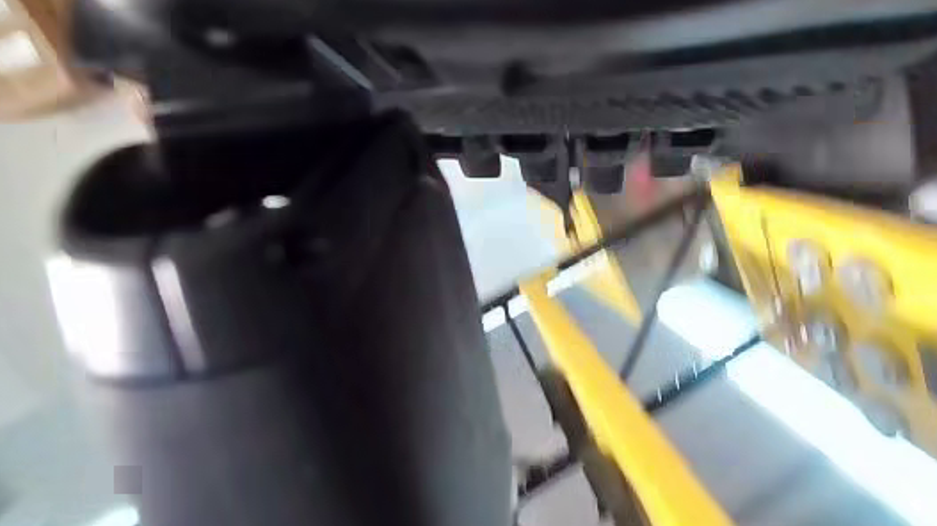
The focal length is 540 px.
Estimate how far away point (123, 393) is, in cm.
4.7
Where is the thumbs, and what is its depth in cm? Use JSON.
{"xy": [301, 406], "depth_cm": 5.0}
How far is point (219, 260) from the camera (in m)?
0.04
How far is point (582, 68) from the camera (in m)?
0.06
